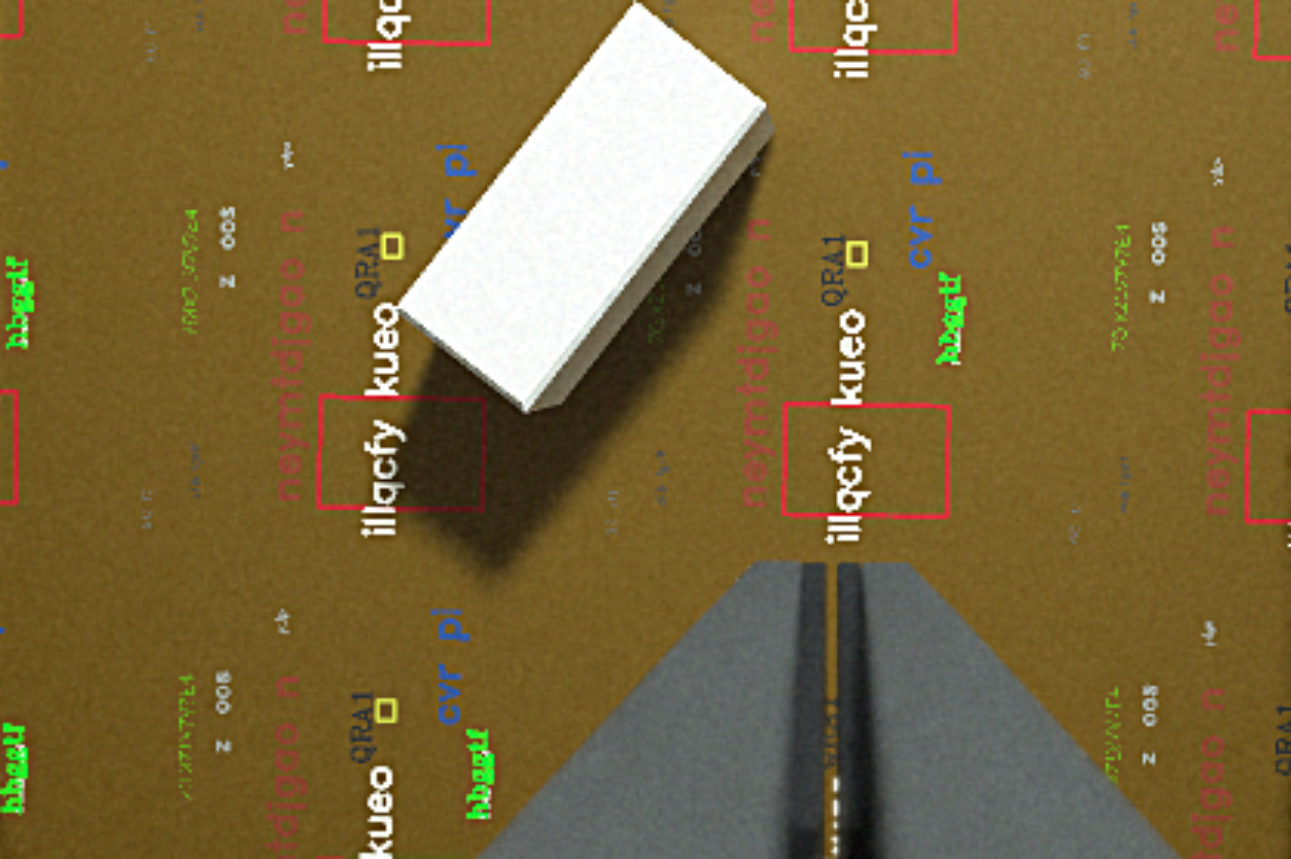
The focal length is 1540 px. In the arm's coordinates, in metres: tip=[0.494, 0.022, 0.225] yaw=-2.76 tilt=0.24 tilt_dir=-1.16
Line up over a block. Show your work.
Block: pixel (588, 214)
Going straight down, the gripper lands at: (838, 475)
Error right in the picture ≈ -0.040 m
Error up in the picture ≈ 0.044 m
Picture right, in the arm's axes = (cos(yaw), sin(yaw)) = (cos(-2.76), sin(-2.76)) = (-0.928, -0.372)
Picture up, in the arm's axes = (-sin(yaw), cos(yaw)) = (0.372, -0.928)
Move = error right × picture right + error up × picture up = -0.040 × (-0.928, -0.372) + 0.044 × (0.372, -0.928) = (0.053, -0.026) m
New position = tip + move = (0.494, 0.022) + (0.053, -0.026) = (0.547, -0.004) m
Distance to move = √(0.053² + (-0.026)²) = 0.059 m
Lined up already (within 0.02 m)? 0.059 ≥ 0.02, so no
